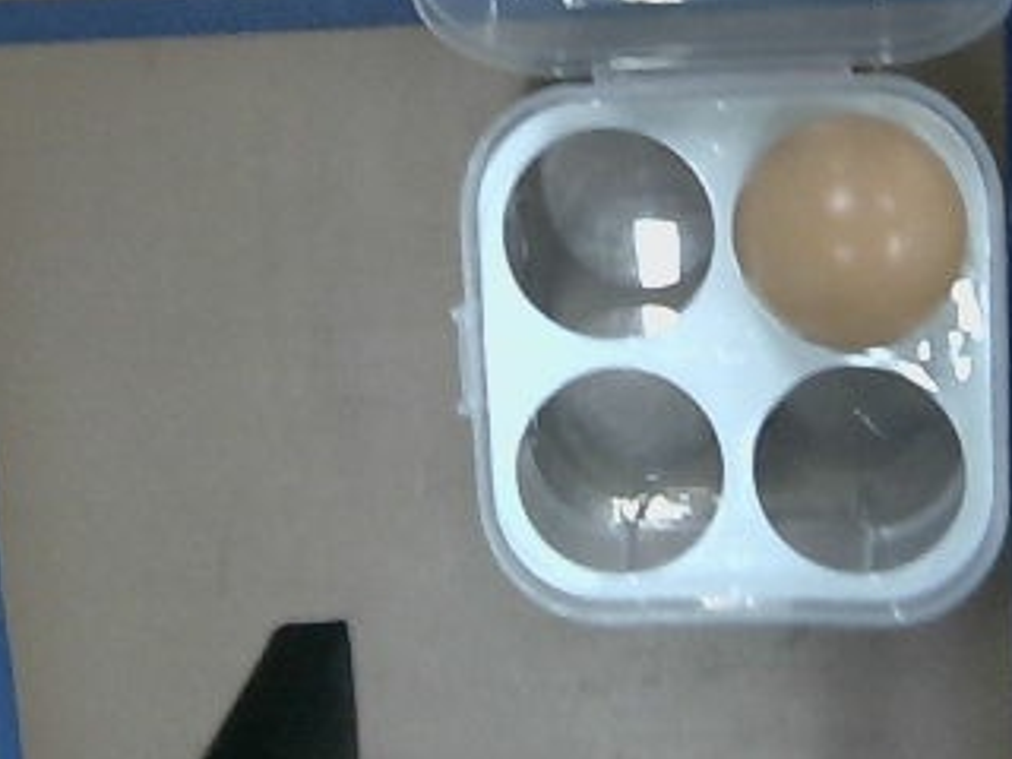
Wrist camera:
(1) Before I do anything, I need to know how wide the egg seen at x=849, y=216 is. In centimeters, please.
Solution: About 4.0 centimeters.
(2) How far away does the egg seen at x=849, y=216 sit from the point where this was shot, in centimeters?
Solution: About 24.9 centimeters.
